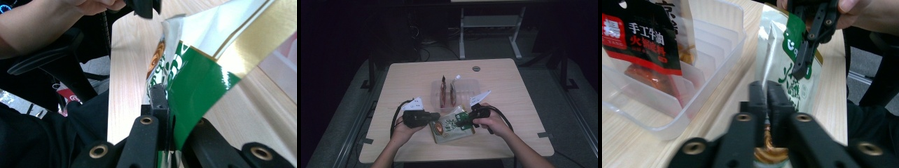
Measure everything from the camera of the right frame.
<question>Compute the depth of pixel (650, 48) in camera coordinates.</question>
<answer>It's 0.150 m away.</answer>
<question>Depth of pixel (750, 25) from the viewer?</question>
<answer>It's about 0.403 m away.</answer>
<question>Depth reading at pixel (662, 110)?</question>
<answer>Approximately 0.207 m.</answer>
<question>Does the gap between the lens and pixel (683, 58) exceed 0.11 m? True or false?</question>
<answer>True</answer>
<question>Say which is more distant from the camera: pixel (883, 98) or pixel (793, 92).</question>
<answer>Pixel (883, 98), it's more distant.</answer>
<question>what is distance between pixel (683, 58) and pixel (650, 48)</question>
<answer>About 0.058 m, straight-line.</answer>
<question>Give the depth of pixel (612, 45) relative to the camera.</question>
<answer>It's roughly 0.158 m from the lens.</answer>
